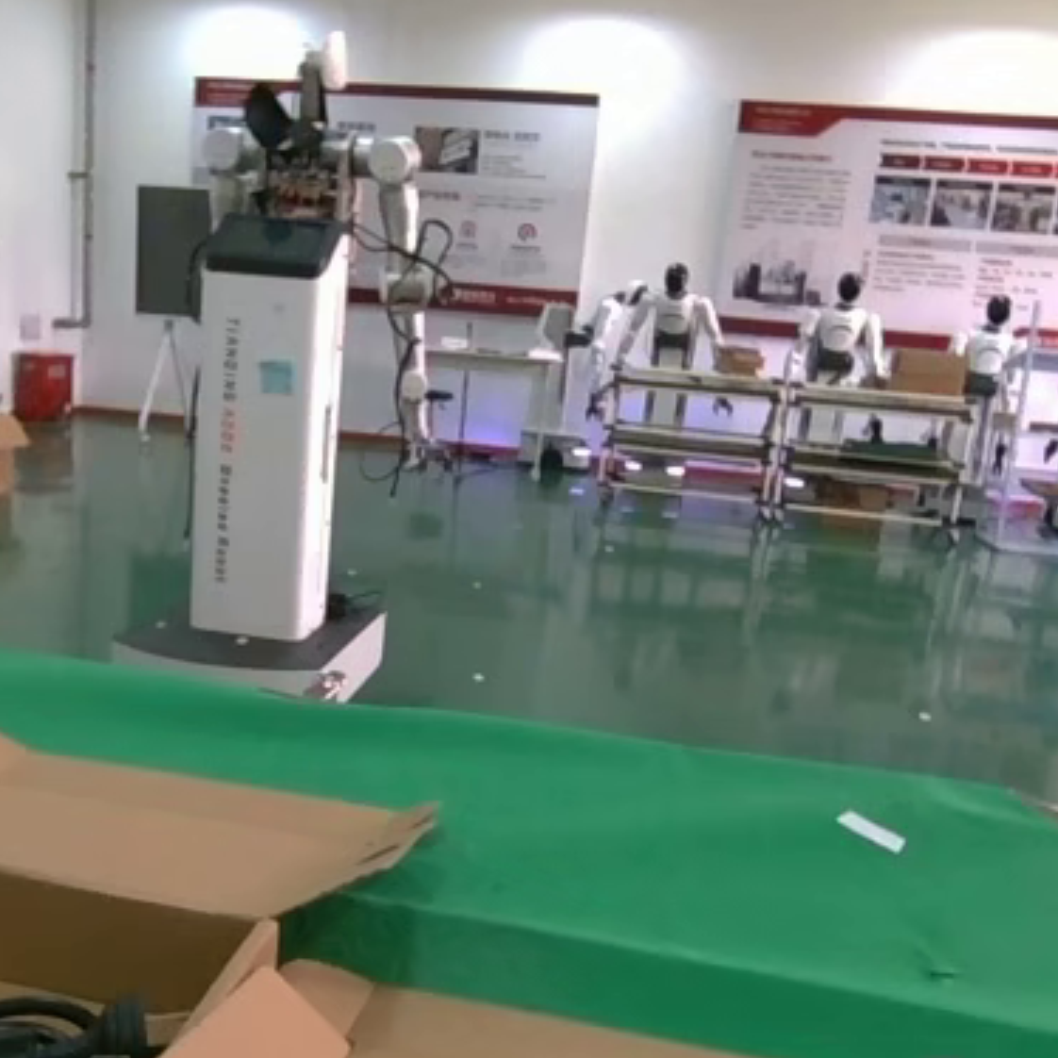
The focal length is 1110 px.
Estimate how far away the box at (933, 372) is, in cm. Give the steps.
Real span: about 36.1 cm
Edges: (893, 368), (966, 376)
Span in pixels = sqrt((966 - 893)^2 + (376 - 368)^2) = 73 px
Distance from the camera = focal length * real span / span in pixels = 1110 * 36.1 / 73 = 548.9 cm
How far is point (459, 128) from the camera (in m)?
6.218
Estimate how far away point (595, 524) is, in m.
5.399
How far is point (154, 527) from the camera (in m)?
4.850
